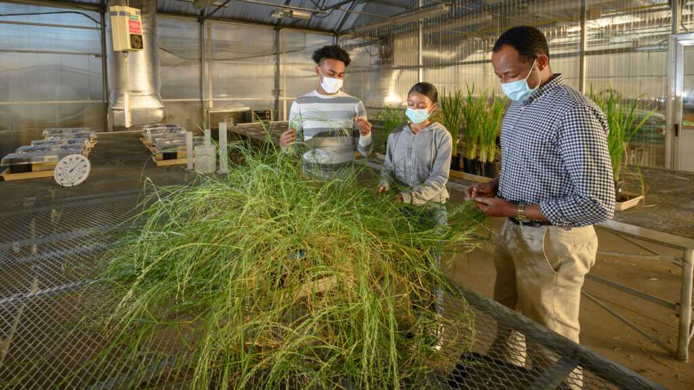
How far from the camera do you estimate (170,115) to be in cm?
954

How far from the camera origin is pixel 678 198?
2086mm

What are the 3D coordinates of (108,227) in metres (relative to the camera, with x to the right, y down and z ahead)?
(-0.77, 0.10, 1.38)

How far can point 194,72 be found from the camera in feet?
31.8

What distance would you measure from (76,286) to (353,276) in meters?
0.66

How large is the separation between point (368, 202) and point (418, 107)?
826 mm

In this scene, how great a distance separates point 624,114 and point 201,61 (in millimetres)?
9201

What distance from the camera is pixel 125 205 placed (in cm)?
168

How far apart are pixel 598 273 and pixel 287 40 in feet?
31.0

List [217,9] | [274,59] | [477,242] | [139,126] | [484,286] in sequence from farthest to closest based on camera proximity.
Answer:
1. [274,59]
2. [217,9]
3. [139,126]
4. [484,286]
5. [477,242]

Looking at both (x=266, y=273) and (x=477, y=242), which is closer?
(x=266, y=273)

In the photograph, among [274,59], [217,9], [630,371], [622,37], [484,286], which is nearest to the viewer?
[630,371]

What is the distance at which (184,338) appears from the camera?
0.74 metres

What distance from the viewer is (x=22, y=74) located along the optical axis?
8047 millimetres

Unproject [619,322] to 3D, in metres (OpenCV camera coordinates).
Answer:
(1.65, 0.77, 2.59)

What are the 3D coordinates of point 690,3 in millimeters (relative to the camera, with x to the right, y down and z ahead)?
(3567, -1997, 4438)

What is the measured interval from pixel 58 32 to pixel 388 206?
31.8 ft

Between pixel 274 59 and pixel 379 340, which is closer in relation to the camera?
pixel 379 340

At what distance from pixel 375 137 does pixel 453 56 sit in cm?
415

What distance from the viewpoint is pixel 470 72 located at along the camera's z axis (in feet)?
23.1

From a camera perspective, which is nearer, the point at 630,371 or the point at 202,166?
the point at 630,371

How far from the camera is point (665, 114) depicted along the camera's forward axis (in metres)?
4.82

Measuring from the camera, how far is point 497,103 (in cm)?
305
